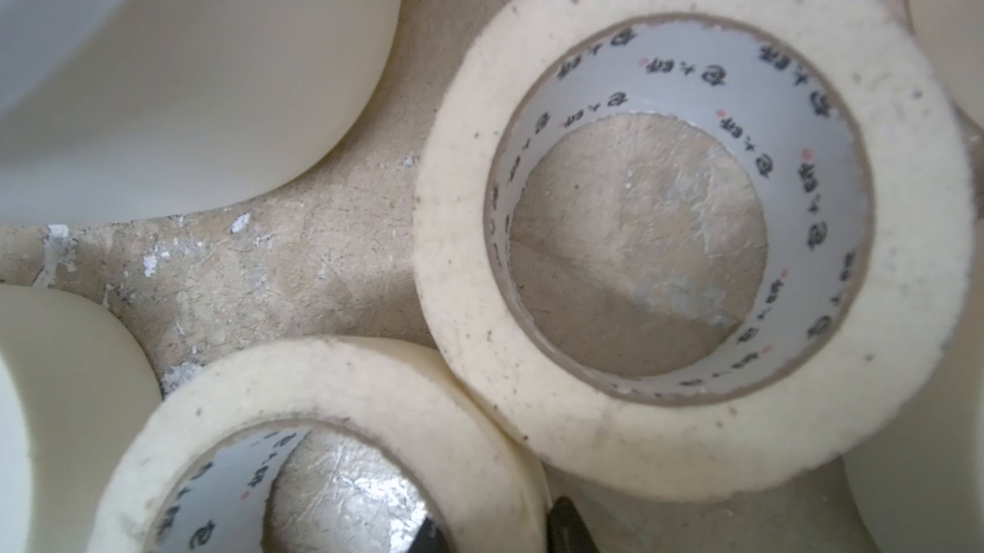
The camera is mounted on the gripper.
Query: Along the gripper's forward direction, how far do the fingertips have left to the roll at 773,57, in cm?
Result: Approx. 3.6 centimetres.
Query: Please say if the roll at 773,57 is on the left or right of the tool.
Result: Right.
